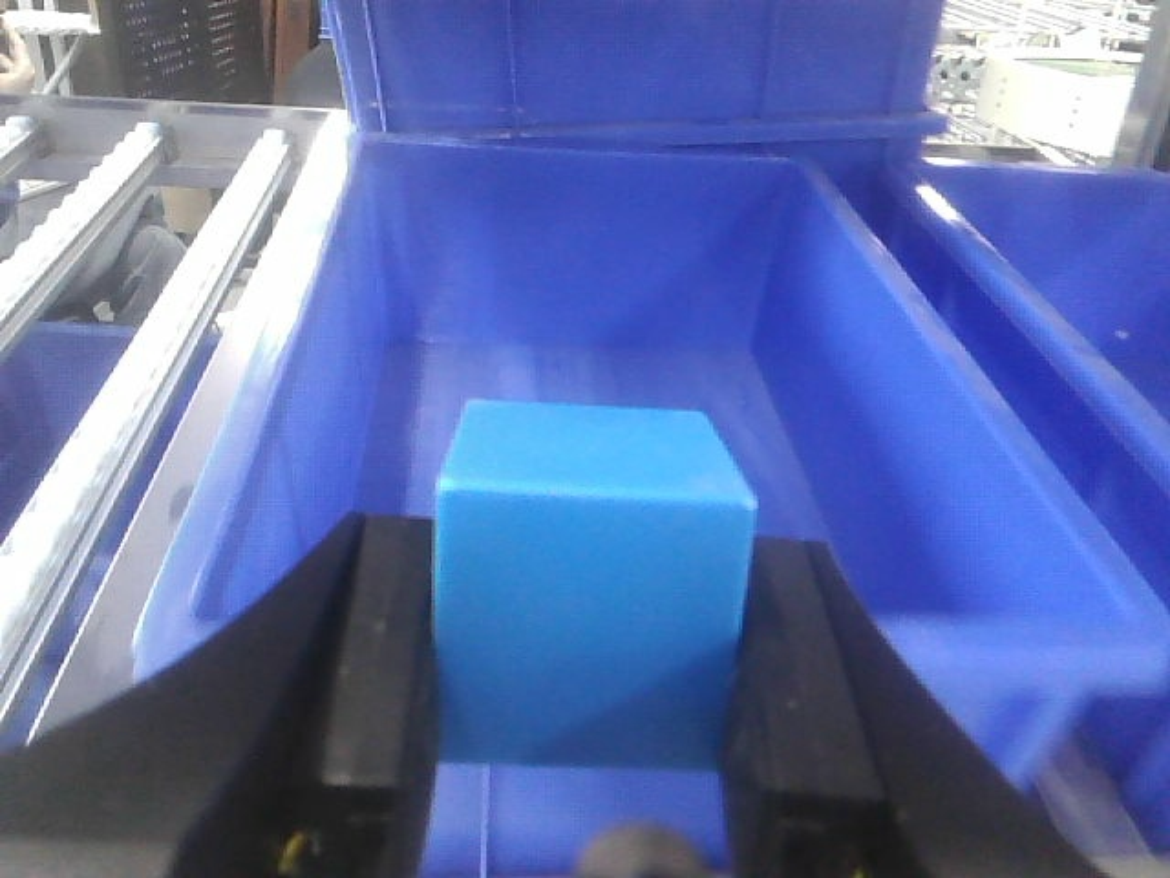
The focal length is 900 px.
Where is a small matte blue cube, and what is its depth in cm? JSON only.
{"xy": [595, 529], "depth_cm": 9.3}
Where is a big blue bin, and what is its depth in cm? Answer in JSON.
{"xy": [717, 284], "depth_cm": 73.3}
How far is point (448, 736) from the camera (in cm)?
10.5
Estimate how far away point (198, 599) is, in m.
0.301
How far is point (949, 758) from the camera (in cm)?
7.6
